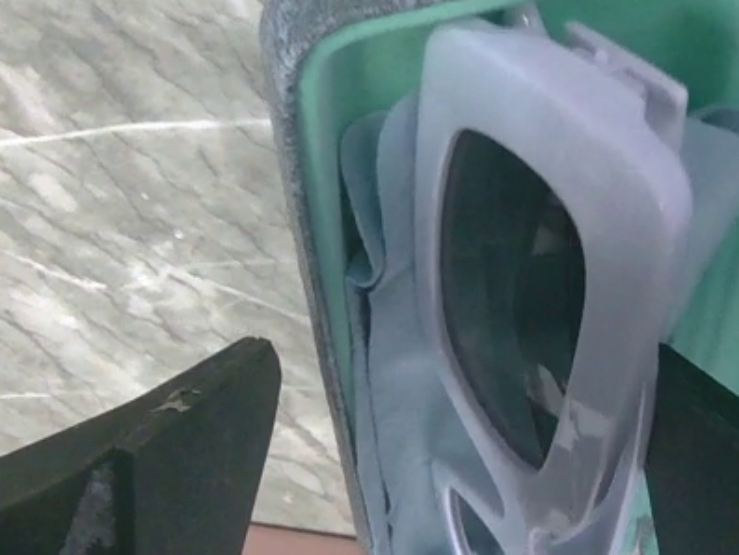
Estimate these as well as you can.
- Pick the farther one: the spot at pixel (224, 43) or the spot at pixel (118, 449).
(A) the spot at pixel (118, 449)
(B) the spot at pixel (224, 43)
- B
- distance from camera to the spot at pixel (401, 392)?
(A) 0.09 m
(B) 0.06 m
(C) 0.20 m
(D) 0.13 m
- D
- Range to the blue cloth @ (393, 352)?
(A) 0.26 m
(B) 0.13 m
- B
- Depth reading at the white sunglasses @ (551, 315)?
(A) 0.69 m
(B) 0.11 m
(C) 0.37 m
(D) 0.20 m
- B
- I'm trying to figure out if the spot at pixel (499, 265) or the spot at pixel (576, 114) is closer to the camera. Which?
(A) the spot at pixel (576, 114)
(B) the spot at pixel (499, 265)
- A
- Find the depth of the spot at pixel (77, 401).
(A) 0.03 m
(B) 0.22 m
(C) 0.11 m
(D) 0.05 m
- B
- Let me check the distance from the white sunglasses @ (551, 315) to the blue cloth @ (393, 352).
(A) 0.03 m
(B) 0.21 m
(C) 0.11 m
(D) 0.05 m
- A
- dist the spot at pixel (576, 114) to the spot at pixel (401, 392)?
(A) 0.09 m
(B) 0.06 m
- B
